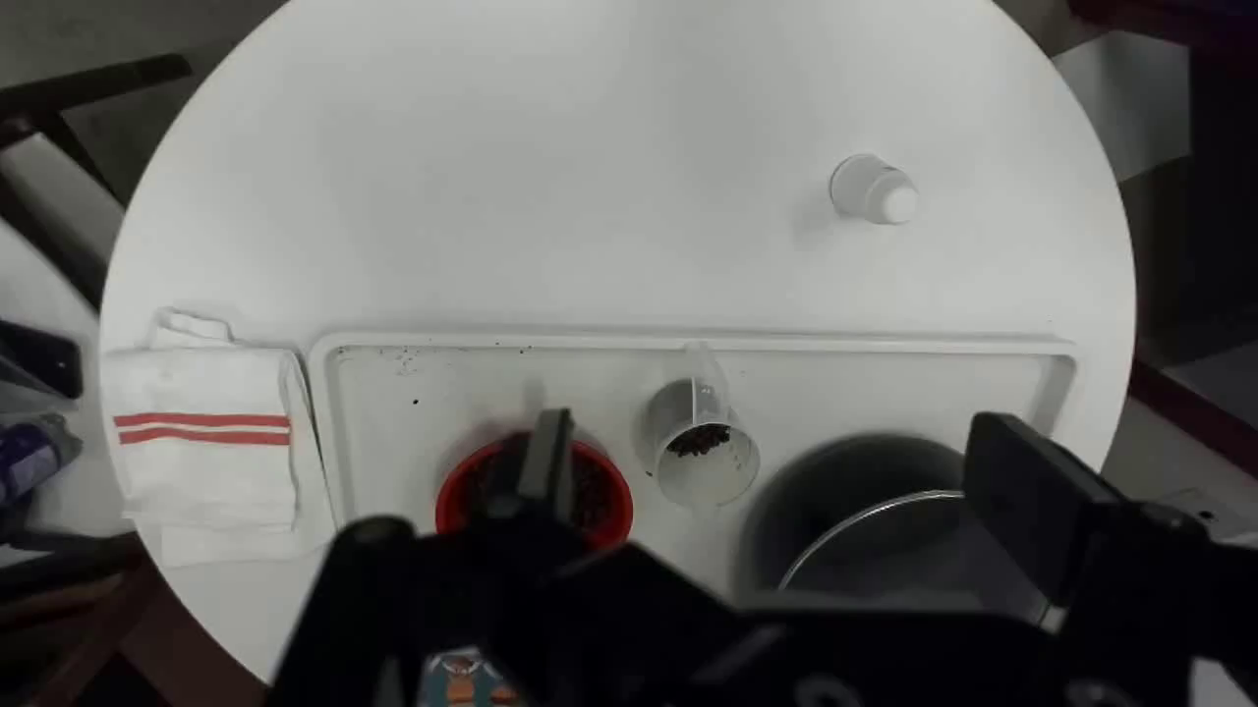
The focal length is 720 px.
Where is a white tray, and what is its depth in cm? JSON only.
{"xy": [421, 394], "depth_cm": 59.7}
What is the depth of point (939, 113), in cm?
54.3
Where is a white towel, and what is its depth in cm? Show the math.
Location: (220, 469)
Edge pixels: (119, 453), (310, 420)
Apparent size = √((310 - 119)² + (453 - 420)²) = 194 px
True size ≈ 14.7 cm
Depth = focal length · true size / apparent size = 720 · 14.7 / 194 = 54.6 cm
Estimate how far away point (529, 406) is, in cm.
61.3
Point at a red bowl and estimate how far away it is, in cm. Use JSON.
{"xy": [617, 523], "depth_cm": 60.8}
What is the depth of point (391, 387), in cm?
59.1
